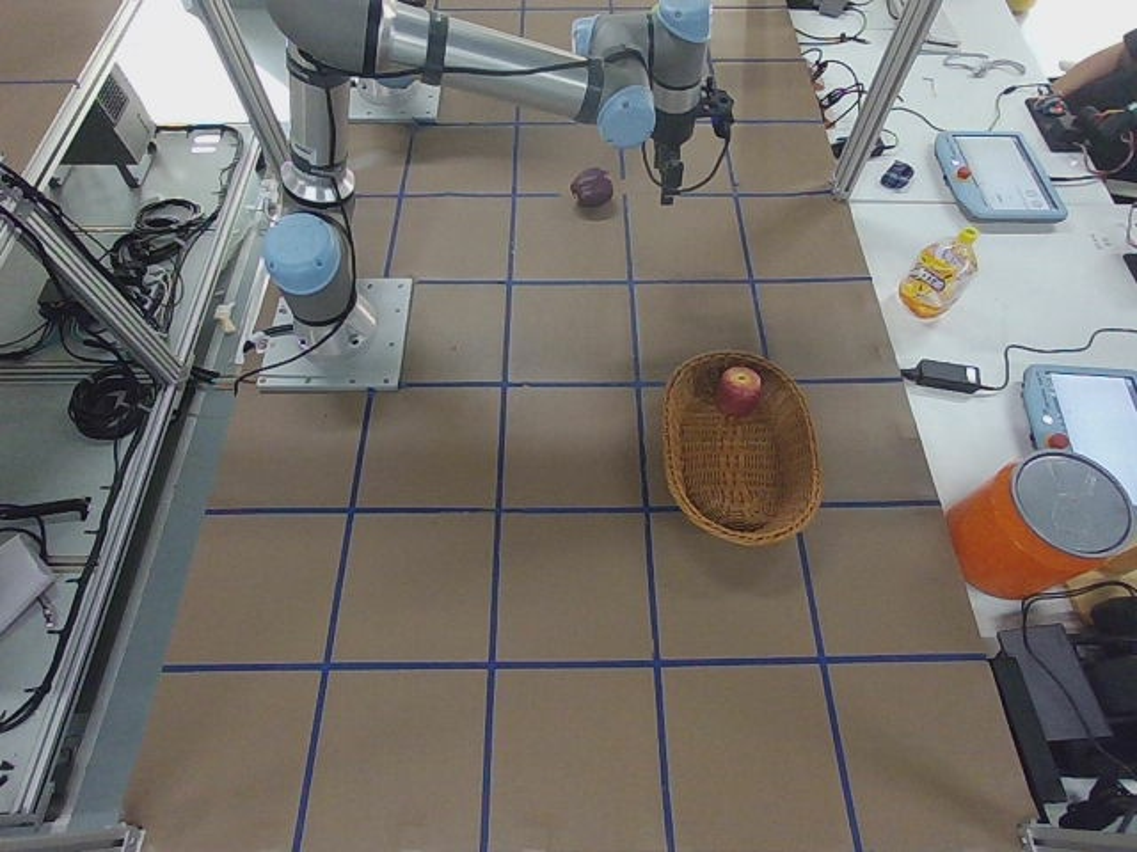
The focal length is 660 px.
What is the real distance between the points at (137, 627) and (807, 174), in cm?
204.3
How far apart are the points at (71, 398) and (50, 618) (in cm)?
64.6
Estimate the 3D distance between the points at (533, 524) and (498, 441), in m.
0.163
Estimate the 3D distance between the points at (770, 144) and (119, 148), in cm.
216.0
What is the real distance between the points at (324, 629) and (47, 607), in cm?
114.5
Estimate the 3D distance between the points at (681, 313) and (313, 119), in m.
0.702
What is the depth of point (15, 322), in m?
2.062
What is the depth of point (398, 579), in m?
1.007
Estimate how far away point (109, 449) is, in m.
1.852
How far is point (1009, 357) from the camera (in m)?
1.297
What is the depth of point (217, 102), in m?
1.282
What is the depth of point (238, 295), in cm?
231.5
